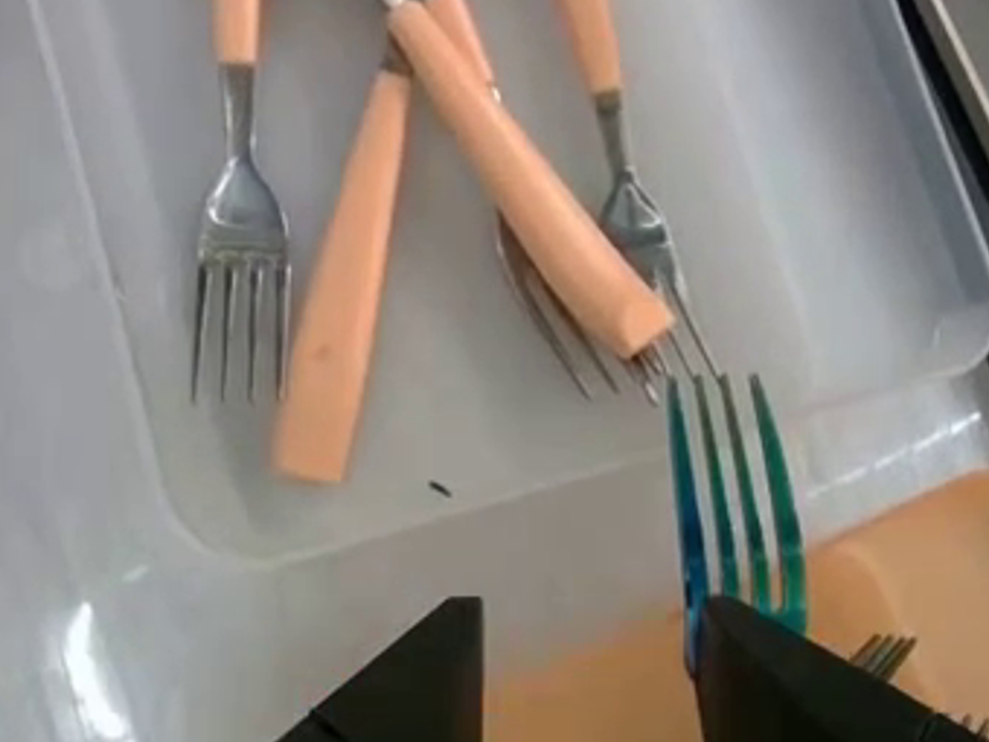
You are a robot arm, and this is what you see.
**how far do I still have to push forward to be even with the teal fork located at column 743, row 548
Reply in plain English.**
Projected onto the approach axis, the distance from the fingertips to the teal fork located at column 743, row 548 comes to 7.9 cm.

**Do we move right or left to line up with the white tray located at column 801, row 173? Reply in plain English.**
In this image, the white tray located at column 801, row 173 sits on the gripper's right.

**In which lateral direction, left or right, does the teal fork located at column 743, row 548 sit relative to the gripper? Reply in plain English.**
To bring the tool in line with the teal fork located at column 743, row 548, nudge it right.

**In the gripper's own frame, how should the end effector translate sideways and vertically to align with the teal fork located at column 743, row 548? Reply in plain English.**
The in-plane displacement from the gripper axis to the teal fork located at column 743, row 548 amounts to 3.3 cm right and 2.2 cm down.

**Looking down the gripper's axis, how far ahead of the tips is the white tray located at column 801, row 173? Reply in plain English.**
Looking down the gripper's axis, the fingertips are behind the white tray located at column 801, row 173 by 19.3 cm.

